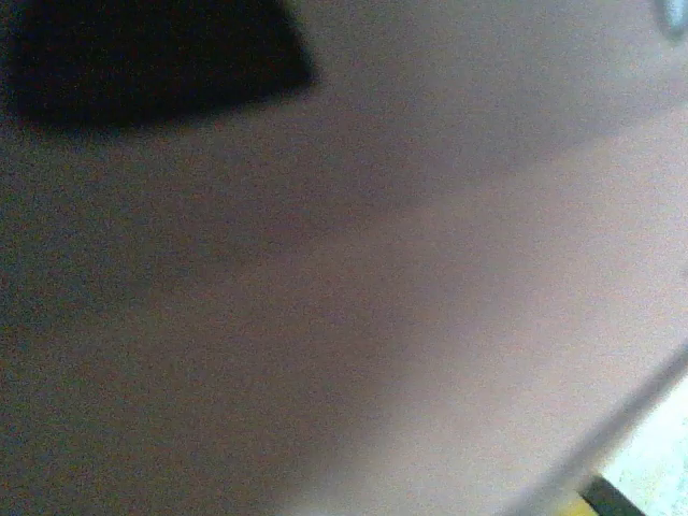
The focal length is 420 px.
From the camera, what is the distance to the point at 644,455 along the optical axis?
0.739 ft

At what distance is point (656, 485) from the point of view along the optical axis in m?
0.238

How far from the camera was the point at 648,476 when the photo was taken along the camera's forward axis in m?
0.231
